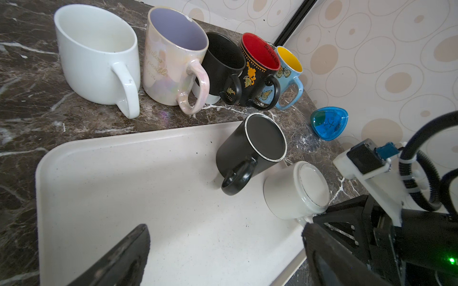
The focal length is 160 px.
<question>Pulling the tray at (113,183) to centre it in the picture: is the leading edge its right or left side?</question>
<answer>right</answer>
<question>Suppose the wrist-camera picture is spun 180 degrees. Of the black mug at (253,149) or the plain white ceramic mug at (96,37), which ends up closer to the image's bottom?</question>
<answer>the plain white ceramic mug</answer>
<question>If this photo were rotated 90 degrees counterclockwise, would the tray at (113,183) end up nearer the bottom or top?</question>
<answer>bottom</answer>
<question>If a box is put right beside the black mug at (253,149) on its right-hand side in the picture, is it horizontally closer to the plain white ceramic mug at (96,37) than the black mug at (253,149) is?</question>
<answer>no</answer>
